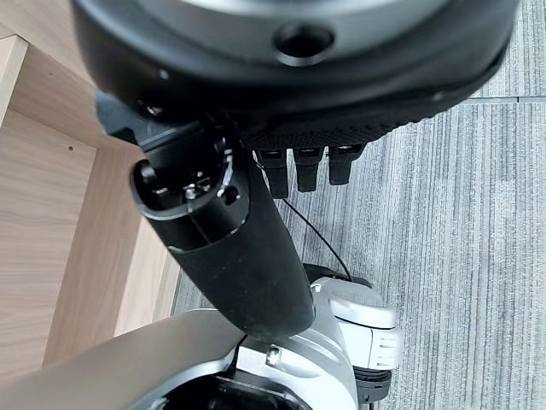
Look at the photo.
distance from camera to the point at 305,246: 0.614 meters
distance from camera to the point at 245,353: 0.121 meters
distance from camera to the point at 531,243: 0.485 meters
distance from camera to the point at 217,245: 0.065 meters
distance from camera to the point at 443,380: 0.490 meters
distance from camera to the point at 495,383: 0.465 meters
